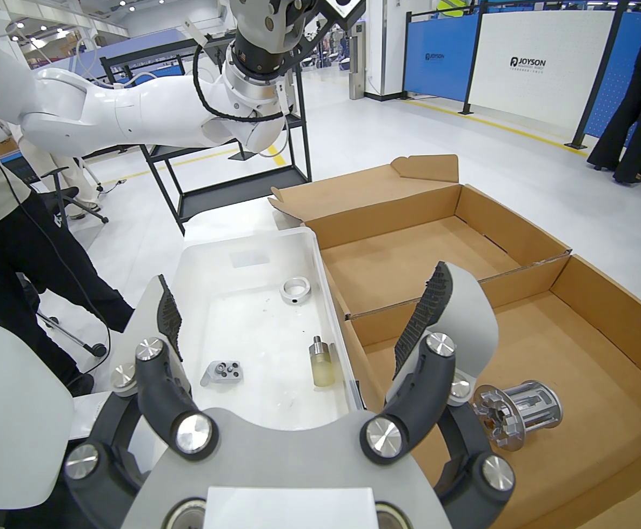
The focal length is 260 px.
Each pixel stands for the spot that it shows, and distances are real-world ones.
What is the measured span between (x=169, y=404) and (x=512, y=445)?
286mm

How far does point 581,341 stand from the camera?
0.320m

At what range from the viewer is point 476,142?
268.4 centimetres

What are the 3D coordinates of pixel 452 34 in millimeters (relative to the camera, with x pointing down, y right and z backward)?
(-2946, 1694, -3243)

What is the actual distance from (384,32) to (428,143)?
212.8cm

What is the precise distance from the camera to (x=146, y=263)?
1728mm

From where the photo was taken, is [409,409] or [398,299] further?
[398,299]

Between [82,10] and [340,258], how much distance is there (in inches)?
268.63

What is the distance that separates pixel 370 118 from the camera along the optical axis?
3678 mm

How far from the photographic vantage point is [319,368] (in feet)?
0.983

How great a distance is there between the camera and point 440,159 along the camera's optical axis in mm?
540

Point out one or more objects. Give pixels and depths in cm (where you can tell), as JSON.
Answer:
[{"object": "small stubby cylinder", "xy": [322, 364], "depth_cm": 30.1}, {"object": "clear tray", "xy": [239, 250]}, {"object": "ring", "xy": [293, 289]}, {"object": "small metal block", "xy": [223, 370], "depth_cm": 30.0}]

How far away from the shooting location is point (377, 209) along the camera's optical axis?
1.569 feet

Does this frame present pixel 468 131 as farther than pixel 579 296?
Yes

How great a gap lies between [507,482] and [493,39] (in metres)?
4.350

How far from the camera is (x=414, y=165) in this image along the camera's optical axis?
24.44 inches

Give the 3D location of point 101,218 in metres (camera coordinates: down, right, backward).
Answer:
(-0.411, -2.037, -2.238)

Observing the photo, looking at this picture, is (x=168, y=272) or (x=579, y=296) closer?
(x=579, y=296)
